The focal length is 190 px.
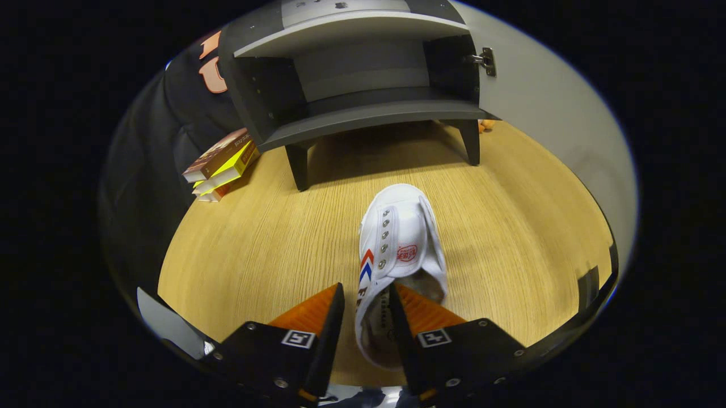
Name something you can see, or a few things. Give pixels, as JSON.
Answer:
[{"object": "open dark grey cabinet", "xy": [363, 113]}, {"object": "white canvas shoe", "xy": [400, 249]}]

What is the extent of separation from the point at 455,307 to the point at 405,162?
22.5 centimetres

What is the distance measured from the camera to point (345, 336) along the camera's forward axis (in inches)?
4.94

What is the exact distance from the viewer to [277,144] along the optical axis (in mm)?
179

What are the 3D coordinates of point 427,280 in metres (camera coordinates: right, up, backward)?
(0.051, -0.067, -0.143)

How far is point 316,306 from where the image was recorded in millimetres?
101

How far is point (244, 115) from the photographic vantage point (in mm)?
149

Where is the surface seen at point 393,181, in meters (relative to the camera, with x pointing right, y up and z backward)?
(0.033, 0.045, -0.240)

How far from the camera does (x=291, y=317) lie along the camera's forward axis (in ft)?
0.279

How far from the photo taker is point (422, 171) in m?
0.243

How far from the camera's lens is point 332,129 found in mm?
173

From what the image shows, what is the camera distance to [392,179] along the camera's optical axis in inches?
9.56
